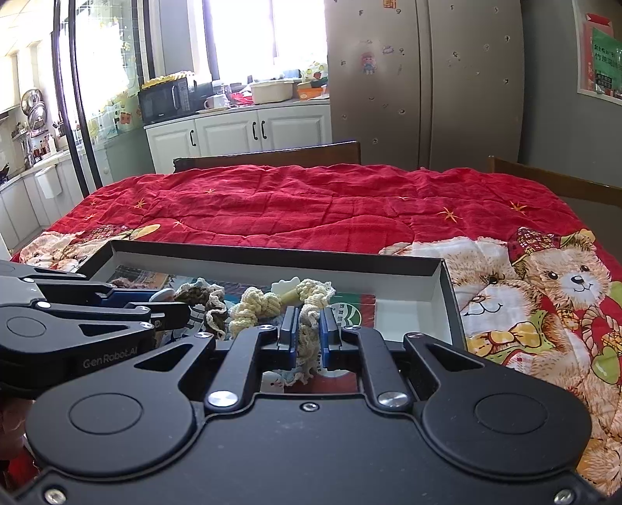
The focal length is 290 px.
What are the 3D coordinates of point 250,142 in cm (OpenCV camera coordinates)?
(-35.2, -61.7, 165.7)

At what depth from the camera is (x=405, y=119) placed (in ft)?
3.637

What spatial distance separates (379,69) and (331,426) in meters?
1.261

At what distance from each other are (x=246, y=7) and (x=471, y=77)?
5.457ft

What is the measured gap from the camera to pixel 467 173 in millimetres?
422

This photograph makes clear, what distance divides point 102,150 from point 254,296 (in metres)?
2.013

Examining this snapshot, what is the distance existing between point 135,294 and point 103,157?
1949 mm

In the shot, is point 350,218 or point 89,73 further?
point 89,73

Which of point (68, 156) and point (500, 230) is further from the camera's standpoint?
point (68, 156)

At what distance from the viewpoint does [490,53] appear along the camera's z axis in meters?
0.847

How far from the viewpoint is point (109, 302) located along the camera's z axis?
150mm

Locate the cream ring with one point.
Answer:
(272, 303)

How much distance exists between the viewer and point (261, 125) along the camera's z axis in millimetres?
1592

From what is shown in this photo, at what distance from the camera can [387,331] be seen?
0.184 m

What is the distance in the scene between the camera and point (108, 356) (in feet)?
0.295

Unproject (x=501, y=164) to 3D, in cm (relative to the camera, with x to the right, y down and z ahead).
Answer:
(38.6, -16.1, 47.1)

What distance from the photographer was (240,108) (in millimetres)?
1551

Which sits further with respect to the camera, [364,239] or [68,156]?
[68,156]
